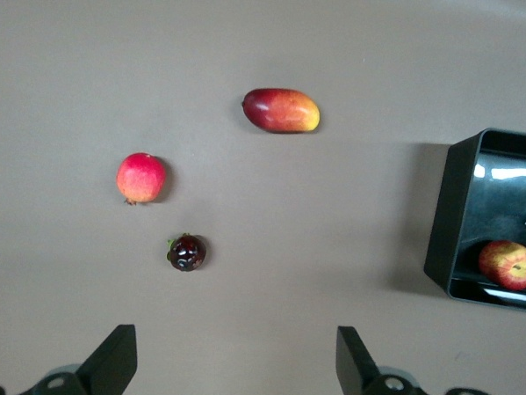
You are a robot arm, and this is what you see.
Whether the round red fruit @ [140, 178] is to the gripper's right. No.
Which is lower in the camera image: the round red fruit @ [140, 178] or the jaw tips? The jaw tips are lower in the camera image.
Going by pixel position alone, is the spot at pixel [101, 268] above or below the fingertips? The spot at pixel [101, 268] appears above the fingertips in the photo.
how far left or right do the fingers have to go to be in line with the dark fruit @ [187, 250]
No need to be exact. Roughly 10 cm to the left.
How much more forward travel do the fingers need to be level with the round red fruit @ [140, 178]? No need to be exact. Roughly 37 cm ahead of the tips.
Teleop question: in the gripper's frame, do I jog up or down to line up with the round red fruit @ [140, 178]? It's up.
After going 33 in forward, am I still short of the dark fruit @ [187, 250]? No.
